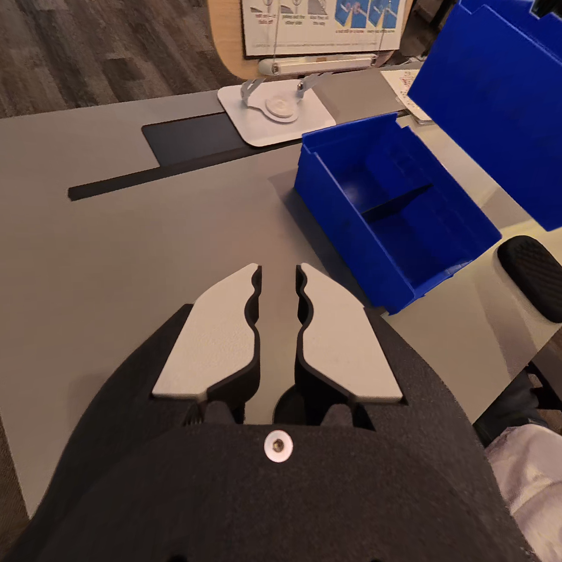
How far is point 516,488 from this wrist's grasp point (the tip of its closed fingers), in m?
0.495

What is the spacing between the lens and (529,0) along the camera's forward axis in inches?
12.98

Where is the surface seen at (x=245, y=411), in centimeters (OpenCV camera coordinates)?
(-4.5, 16.5, 29.8)

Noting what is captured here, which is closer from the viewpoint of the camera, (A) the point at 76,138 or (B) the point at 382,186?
(A) the point at 76,138

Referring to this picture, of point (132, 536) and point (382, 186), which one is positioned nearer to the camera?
point (132, 536)

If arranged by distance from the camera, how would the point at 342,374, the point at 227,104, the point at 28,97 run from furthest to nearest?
1. the point at 28,97
2. the point at 227,104
3. the point at 342,374

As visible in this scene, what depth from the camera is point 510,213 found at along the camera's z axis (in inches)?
22.01

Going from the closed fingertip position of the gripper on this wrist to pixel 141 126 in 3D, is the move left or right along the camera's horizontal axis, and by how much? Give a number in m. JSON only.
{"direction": "left", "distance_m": 0.245}

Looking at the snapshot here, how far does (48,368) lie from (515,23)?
0.784 m

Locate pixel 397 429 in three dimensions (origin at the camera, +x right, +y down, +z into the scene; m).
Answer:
(0.028, 0.035, 0.056)

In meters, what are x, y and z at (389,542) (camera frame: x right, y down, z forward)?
(0.018, 0.042, 0.038)

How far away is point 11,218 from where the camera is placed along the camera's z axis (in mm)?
317

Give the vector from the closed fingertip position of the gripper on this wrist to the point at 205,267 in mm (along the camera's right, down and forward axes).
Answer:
(-112, -12, 208)

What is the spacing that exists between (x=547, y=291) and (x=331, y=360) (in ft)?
2.118

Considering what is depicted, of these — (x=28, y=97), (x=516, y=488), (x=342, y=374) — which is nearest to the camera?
(x=342, y=374)

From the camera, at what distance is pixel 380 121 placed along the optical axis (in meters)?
0.416

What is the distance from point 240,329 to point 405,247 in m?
0.455

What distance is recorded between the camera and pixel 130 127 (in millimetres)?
410

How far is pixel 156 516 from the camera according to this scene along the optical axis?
40 mm

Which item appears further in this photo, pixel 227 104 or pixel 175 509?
pixel 227 104

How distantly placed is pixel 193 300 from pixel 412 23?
12.387 ft

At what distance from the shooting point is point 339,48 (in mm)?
361

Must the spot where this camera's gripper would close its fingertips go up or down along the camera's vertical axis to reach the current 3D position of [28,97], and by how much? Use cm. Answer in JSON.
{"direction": "up", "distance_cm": 94.1}

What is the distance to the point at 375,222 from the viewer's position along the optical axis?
0.457 meters

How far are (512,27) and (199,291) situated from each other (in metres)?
0.452

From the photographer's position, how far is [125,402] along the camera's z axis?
6.0cm

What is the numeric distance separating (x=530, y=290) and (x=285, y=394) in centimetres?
52.8
